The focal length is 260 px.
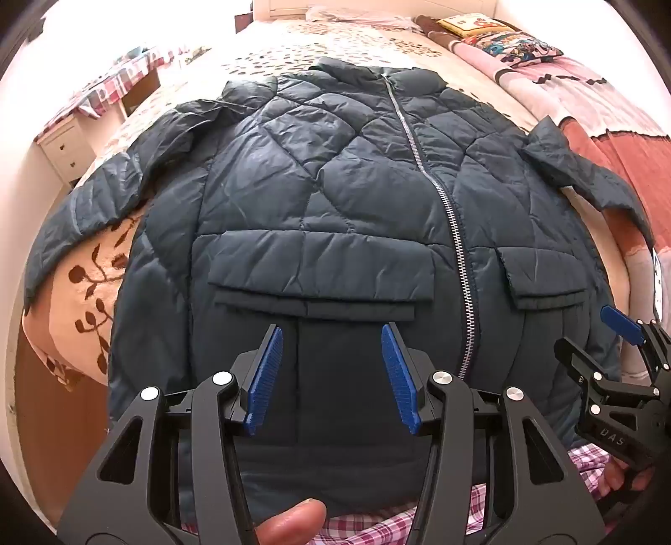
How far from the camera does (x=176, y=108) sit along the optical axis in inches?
9.85

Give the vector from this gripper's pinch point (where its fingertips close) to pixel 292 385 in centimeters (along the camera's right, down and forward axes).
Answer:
(-2.5, 3.9, 1.9)

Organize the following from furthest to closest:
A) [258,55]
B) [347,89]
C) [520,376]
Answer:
[258,55] → [347,89] → [520,376]

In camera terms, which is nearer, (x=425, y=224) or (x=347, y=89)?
(x=425, y=224)

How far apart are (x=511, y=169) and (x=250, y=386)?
1.173ft

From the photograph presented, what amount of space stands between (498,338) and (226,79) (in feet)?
2.07

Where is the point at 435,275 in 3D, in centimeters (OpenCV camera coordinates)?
(7.0, 0.4, 16.6)

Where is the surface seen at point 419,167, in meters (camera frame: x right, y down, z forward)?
(0.091, -0.107, 0.243)

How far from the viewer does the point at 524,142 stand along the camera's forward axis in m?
0.30

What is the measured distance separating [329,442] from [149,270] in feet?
0.57

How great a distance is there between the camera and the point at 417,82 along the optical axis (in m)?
0.35

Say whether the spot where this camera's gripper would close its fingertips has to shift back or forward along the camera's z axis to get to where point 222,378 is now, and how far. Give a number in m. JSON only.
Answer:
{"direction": "back", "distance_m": 0.058}

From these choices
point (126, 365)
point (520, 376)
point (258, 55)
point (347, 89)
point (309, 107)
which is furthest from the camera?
point (258, 55)

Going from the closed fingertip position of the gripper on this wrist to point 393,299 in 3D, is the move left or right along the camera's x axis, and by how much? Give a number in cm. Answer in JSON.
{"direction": "right", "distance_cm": 3.7}

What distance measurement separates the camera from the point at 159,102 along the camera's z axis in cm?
37.8

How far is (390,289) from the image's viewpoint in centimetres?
15.4

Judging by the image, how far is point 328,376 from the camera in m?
0.15

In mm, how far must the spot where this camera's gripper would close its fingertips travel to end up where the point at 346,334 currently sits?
25

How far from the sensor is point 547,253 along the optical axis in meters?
0.18

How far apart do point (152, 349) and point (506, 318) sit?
25.9 cm

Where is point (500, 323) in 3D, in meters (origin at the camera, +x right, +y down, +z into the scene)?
(0.128, 0.042, 0.164)

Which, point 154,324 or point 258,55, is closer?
point 154,324

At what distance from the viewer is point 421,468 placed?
0.459ft

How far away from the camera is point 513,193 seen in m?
0.23

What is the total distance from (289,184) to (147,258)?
0.412 feet

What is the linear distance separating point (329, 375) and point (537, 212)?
0.902ft
